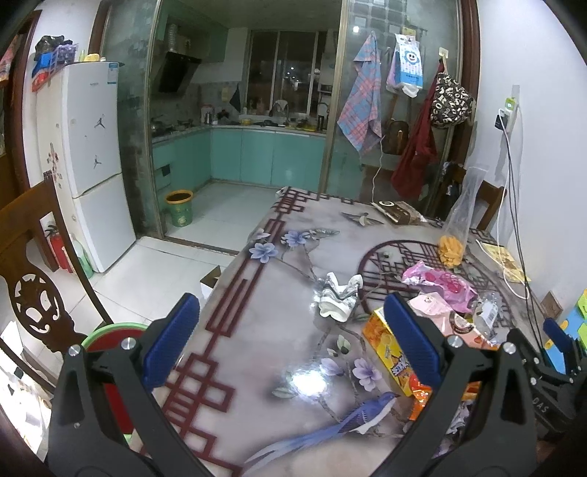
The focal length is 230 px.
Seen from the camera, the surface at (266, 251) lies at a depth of 466 mm.
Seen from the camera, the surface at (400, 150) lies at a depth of 1010 mm.
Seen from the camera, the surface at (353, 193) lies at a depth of 1314 mm.
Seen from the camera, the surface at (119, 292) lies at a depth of 1109 mm.
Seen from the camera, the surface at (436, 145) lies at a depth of 1003 mm.
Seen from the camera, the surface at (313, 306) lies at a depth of 354 mm.
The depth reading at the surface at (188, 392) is 200 mm.
